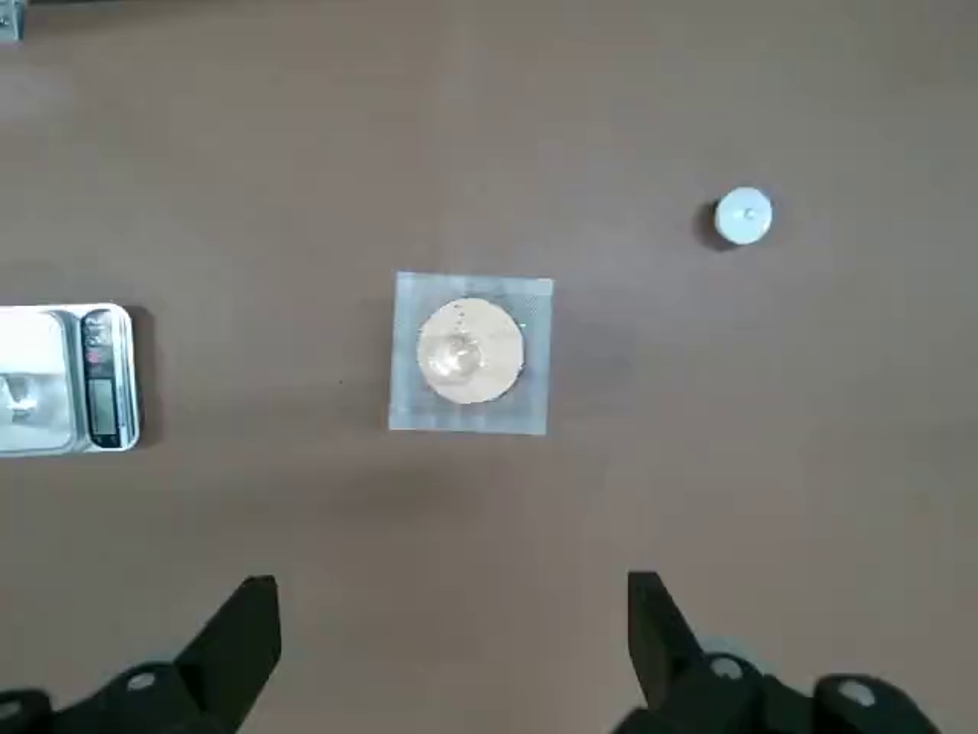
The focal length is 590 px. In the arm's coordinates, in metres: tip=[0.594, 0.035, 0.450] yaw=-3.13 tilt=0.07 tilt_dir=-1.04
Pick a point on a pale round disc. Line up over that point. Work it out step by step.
Pale round disc: at (486, 383)
Where the gripper would land: (496, 416)
Offset right in the picture ~ -0.007 m
Offset up in the picture ~ 0.027 m
Picture right, in the arm's axes = (cos(yaw), sin(yaw)) = (cos(-3.13), sin(-3.13)) = (-1.000, -0.012)
Picture up, in the arm's axes = (-sin(yaw), cos(yaw)) = (0.012, -1.000)
Move = offset right * picture right + offset up * picture up = -0.007 * (-1.000, -0.012) + 0.027 * (0.012, -1.000) = (0.007, -0.027) m
Target = tip + move = (0.594, 0.035) + (0.007, -0.027) = (0.601, 0.008) m
Distance to move = sqrt(0.007**2 + (-0.027)**2) = 0.028 m
Already lined up (within 0.02 m)? 0.028 >= 0.02, so no
